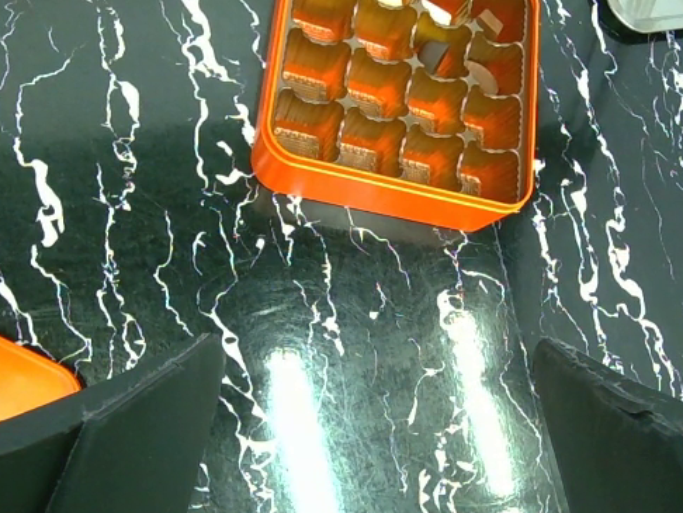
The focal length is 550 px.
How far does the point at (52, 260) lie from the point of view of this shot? From where the picture was taken, the point at (52, 260) is about 33.1 centimeters away.
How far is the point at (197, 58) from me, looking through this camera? The z-distance from the camera to the point at (197, 58) is 38.1 centimeters.
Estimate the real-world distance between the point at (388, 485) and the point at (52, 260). The Euclidean distance from the point at (388, 485) to the point at (52, 260) measures 25.0 centimeters.
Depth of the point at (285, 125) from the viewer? The point at (285, 125) lies at roughly 37.7 centimeters from the camera.
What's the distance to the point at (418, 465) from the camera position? The point at (418, 465) is at a depth of 36.4 centimeters.
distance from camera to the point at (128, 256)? The point at (128, 256) lies at roughly 34.3 centimeters from the camera.
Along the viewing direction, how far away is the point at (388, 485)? The range from the camera to the point at (388, 485) is 35.6 centimeters.
